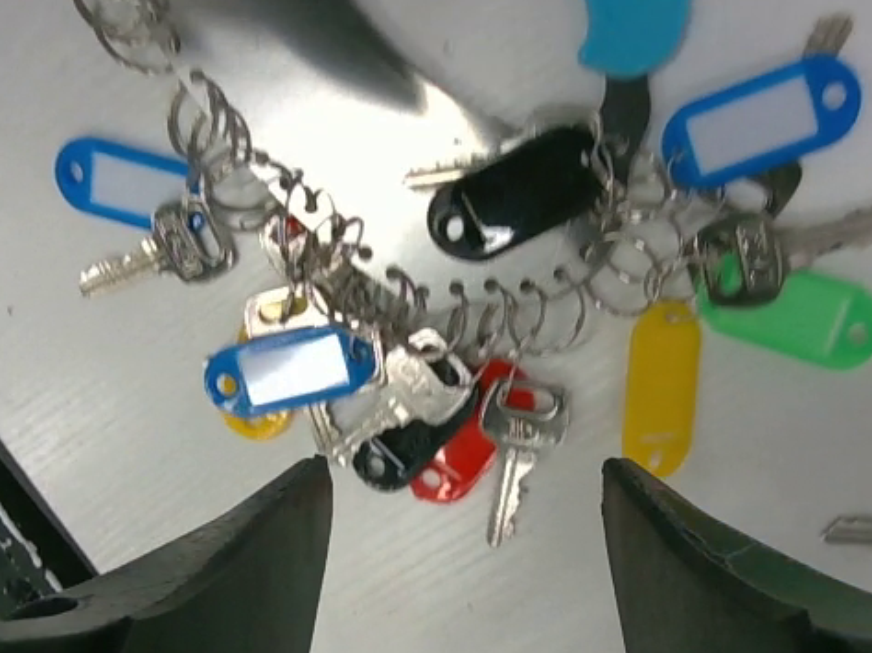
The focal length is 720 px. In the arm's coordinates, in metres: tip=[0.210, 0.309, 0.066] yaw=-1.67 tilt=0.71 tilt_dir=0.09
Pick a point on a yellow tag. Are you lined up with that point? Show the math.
Yellow tag: at (665, 343)
Where the gripper would land, going straight down: (497, 412)
Offset right in the image ≈ 0.045 m
Offset up in the image ≈ 0.022 m
Image right, in the arm's axes = (cos(yaw), sin(yaw)) = (cos(-1.67), sin(-1.67)) = (-0.099, -0.995)
Image up, in the arm's axes = (-sin(yaw), cos(yaw)) = (0.995, -0.099)
Move = offset right * image right + offset up * image up = 0.045 * (-0.099, -0.995) + 0.022 * (0.995, -0.099) = (0.017, -0.047) m
Goal = tip + move = (0.210, 0.309) + (0.017, -0.047) = (0.227, 0.262) m
Length of the move = sqrt(0.017^2 + (-0.047)^2) = 0.050 m
Lined up (within 0.02 m)? 0.050 >= 0.02, so no
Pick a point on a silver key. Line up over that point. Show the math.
Silver key: at (521, 433)
Where the gripper would land, going straight down: (497, 412)
Offset right in the image ≈ 0.007 m
Offset up in the image ≈ -0.006 m
Image right, in the arm's axes = (cos(yaw), sin(yaw)) = (cos(-1.67), sin(-1.67)) = (-0.099, -0.995)
Image up, in the arm's axes = (-sin(yaw), cos(yaw)) = (0.995, -0.099)
Move = offset right * image right + offset up * image up = 0.007 * (-0.099, -0.995) + (-0.006) * (0.995, -0.099) = (-0.007, -0.006) m
Goal = tip + move = (0.210, 0.309) + (-0.007, -0.006) = (0.203, 0.303) m
Length of the move = sqrt((-0.007)^2 + (-0.006)^2) = 0.009 m
Lined up before the move (within 0.02 m)? 0.009 < 0.02, so yes
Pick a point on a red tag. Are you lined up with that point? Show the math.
Red tag: at (464, 460)
Where the gripper would land, going straight down: (497, 412)
Offset right in the image ≈ -0.010 m
Offset up in the image ≈ -0.015 m
Image right, in the arm's axes = (cos(yaw), sin(yaw)) = (cos(-1.67), sin(-1.67)) = (-0.099, -0.995)
Image up, in the arm's axes = (-sin(yaw), cos(yaw)) = (0.995, -0.099)
Move = offset right * image right + offset up * image up = -0.010 * (-0.099, -0.995) + (-0.015) * (0.995, -0.099) = (-0.014, 0.011) m
Goal = tip + move = (0.210, 0.309) + (-0.014, 0.011) = (0.196, 0.320) m
Length of the move = sqrt((-0.014)^2 + 0.011^2) = 0.018 m
Lined up (within 0.02 m)? 0.018 < 0.02, so yes
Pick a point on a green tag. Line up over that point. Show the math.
Green tag: at (825, 322)
Where the gripper would land, going straight down: (497, 412)
Offset right in the image ≈ 0.085 m
Offset up in the image ≈ 0.028 m
Image right, in the arm's axes = (cos(yaw), sin(yaw)) = (cos(-1.67), sin(-1.67)) = (-0.099, -0.995)
Image up, in the arm's axes = (-sin(yaw), cos(yaw)) = (0.995, -0.099)
Move = offset right * image right + offset up * image up = 0.085 * (-0.099, -0.995) + 0.028 * (0.995, -0.099) = (0.019, -0.087) m
Goal = tip + move = (0.210, 0.309) + (0.019, -0.087) = (0.229, 0.222) m
Length of the move = sqrt(0.019^2 + (-0.087)^2) = 0.089 m
Lined up before the move (within 0.02 m)? 0.089 >= 0.02, so no
